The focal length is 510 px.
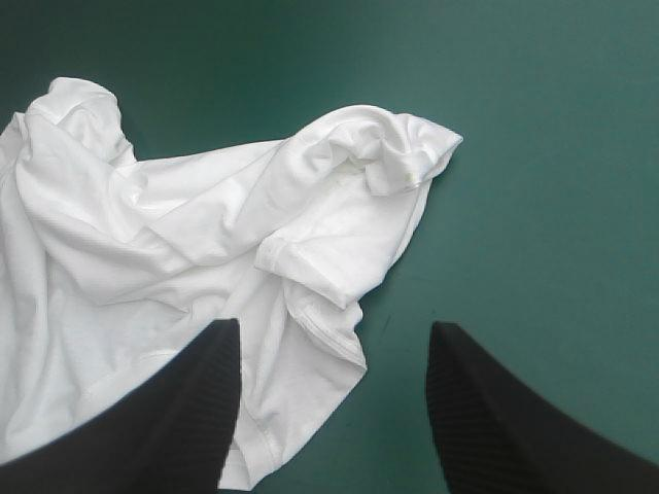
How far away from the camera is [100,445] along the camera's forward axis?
0.069 m

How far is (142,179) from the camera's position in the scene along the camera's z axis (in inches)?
18.23

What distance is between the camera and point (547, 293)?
397 mm

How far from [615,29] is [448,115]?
170mm

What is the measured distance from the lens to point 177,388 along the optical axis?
8.6 cm

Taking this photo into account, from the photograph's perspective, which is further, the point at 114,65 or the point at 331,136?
the point at 114,65

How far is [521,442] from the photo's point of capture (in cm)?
7.2

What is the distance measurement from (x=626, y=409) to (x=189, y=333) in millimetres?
333

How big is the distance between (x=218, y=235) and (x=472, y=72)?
0.884 ft

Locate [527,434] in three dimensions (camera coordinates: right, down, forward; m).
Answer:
(0.029, 0.031, 0.074)

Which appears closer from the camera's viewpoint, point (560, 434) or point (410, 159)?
point (560, 434)

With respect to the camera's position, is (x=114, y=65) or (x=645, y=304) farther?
(x=114, y=65)

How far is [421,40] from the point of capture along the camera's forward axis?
479 mm

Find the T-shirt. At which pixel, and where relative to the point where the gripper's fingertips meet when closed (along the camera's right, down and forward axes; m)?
[184,267], offset (-0.124, 0.005, 0.312)

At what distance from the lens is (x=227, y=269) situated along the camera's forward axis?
1.412 feet

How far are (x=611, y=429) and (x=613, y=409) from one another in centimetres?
1.4

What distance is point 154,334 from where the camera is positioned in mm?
420

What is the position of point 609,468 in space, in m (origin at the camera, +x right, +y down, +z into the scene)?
(0.036, 0.031, 0.065)
